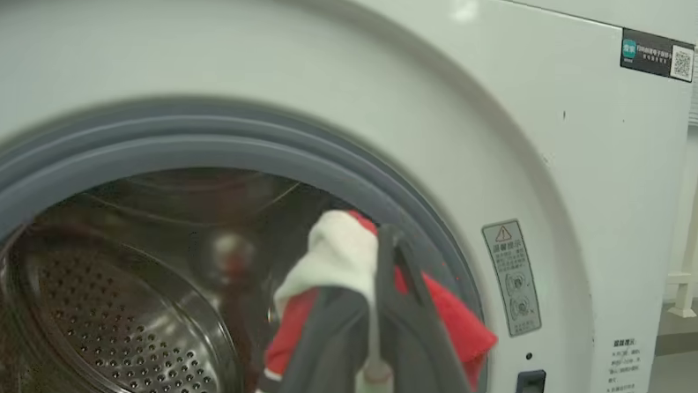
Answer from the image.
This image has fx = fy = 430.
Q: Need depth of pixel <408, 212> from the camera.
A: ~20cm
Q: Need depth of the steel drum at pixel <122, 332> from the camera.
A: ~47cm
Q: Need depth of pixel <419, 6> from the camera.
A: ~18cm
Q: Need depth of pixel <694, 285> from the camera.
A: ~124cm
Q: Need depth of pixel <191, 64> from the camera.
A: ~17cm
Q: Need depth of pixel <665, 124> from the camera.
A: ~22cm
